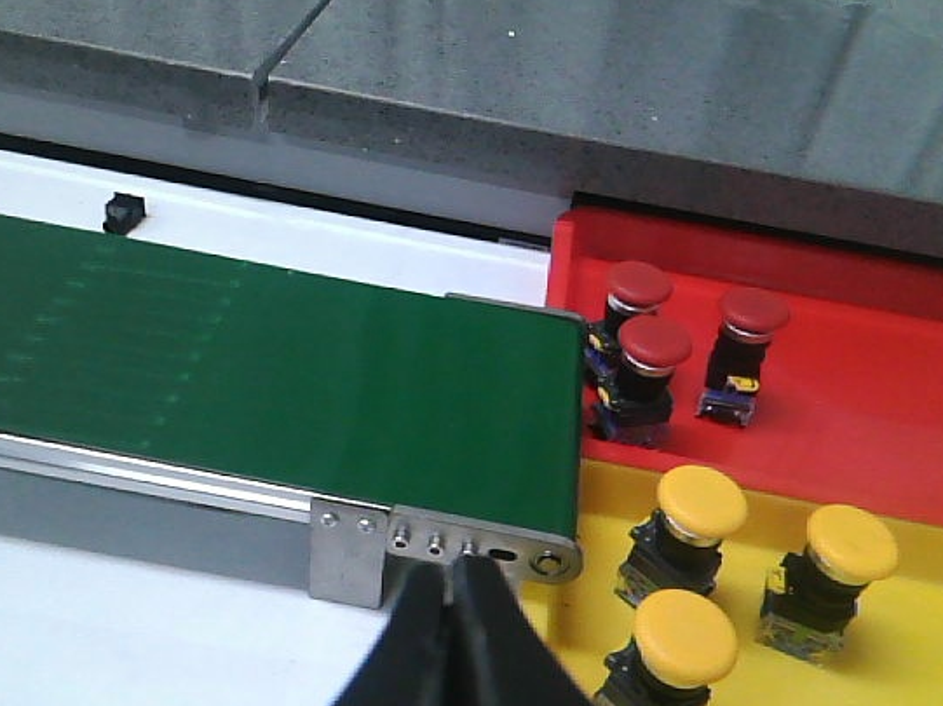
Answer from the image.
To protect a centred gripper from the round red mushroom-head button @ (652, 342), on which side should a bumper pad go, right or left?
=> right
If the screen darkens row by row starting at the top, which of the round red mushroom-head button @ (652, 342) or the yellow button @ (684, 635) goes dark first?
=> the round red mushroom-head button
